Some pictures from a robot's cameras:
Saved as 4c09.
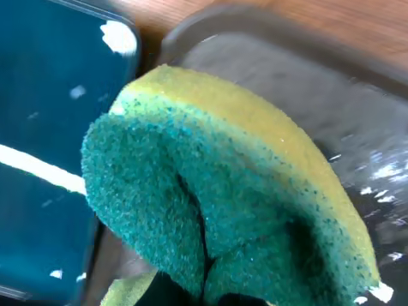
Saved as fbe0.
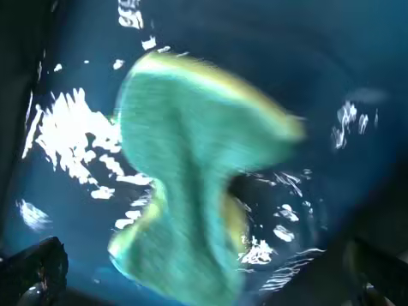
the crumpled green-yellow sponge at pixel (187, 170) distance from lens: 10.8cm
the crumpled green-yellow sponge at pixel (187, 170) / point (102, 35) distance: 6.8cm
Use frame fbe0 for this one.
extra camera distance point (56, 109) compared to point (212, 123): 3.5cm
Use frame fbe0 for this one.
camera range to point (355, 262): 8.8cm
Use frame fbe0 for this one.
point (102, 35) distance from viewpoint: 11.8cm
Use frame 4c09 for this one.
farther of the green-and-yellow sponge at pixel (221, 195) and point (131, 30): point (131, 30)
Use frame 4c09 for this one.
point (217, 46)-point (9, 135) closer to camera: point (217, 46)
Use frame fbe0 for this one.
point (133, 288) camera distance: 18.8cm
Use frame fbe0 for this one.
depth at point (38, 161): 14.7cm
